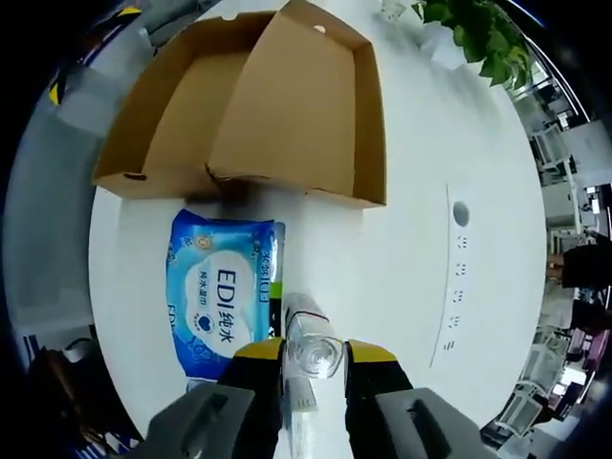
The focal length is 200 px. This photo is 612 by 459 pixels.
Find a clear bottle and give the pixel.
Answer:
[314,346]

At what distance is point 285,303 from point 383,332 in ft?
0.43

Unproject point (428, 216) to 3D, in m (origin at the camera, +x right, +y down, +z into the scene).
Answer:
(0.158, -0.040, 0.246)

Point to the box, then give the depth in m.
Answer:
[287, 105], 0.161 m

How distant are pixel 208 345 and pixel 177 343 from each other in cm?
3.8

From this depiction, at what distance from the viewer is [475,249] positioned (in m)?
0.26

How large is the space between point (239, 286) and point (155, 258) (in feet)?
0.42

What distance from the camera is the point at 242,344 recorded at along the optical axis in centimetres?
17.4

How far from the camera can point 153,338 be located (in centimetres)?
18.3

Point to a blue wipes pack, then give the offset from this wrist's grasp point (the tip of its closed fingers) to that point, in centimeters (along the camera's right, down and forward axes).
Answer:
[222, 291], offset (-9.8, -1.3, 4.4)

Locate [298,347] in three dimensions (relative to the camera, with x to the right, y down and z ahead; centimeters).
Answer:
(-0.9, 5.5, 9.8)

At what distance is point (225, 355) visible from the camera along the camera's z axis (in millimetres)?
172

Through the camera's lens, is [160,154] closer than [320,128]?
Yes

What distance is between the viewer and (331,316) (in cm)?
22.2

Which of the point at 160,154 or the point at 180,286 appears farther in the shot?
the point at 180,286

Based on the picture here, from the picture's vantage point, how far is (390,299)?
0.23 m

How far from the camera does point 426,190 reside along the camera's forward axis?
24.7cm

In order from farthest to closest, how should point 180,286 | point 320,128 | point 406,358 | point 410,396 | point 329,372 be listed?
point 406,358, point 320,128, point 180,286, point 329,372, point 410,396

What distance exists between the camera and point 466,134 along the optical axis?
27.4 centimetres

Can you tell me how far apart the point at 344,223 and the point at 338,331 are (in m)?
0.13
